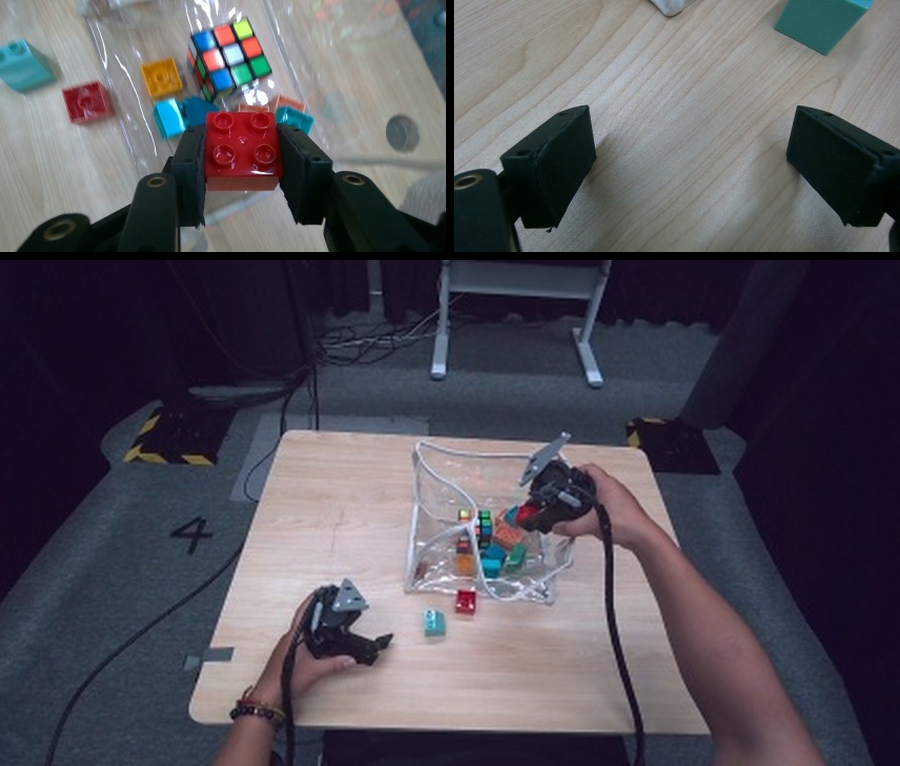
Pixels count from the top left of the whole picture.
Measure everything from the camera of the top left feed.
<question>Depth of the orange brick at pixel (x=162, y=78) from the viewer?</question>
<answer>221mm</answer>
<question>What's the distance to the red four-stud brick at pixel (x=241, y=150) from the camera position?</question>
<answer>94mm</answer>
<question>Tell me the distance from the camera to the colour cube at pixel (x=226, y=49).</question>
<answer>194mm</answer>
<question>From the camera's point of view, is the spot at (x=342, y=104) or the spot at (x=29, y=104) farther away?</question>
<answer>The spot at (x=342, y=104)</answer>
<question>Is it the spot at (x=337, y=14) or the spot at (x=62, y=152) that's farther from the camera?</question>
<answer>The spot at (x=337, y=14)</answer>
